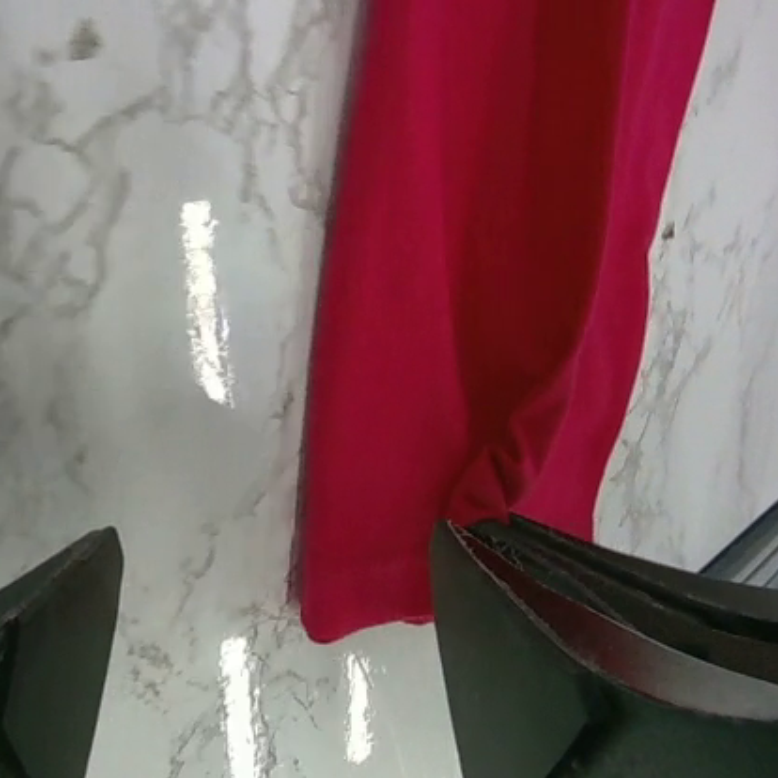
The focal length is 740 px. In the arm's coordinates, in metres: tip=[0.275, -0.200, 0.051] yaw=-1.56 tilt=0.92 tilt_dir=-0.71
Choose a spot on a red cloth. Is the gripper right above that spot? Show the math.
Red cloth: at (513, 126)
Where the gripper would land: (156, 498)
Offset right in the image ≈ 0.125 m
Offset up in the image ≈ 0.099 m
Image right, in the arm's axes = (cos(yaw), sin(yaw)) = (cos(-1.56), sin(-1.56)) = (0.011, -1.000)
Image up, in the arm's axes = (-sin(yaw), cos(yaw)) = (1.000, 0.011)
Move = offset right × image right + offset up × image up = 0.125 × (0.011, -1.000) + 0.099 × (1.000, 0.011) = (0.100, -0.124) m
New position = tip + move = (0.275, -0.200) + (0.100, -0.124) = (0.375, -0.324) m
Length of the move = √(0.100² + (-0.124)²) = 0.159 m
Lined up (within 0.02 m)? 0.159 ≥ 0.02, so no
